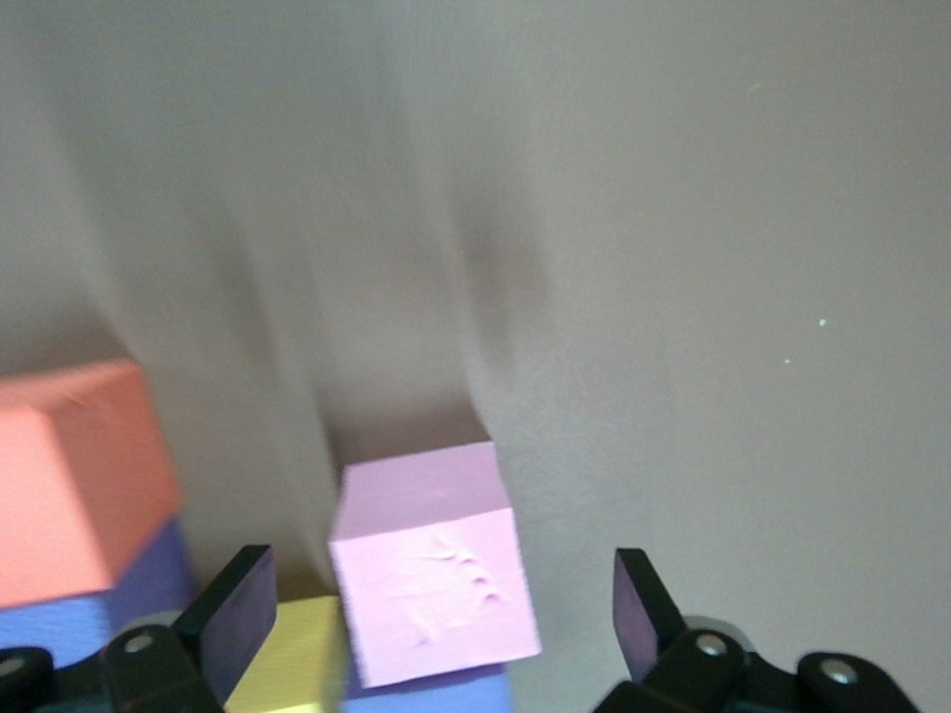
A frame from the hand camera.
[request] Do you have the pink cube in sight? Write 1 for yes and 0 for no.
[reply] 1
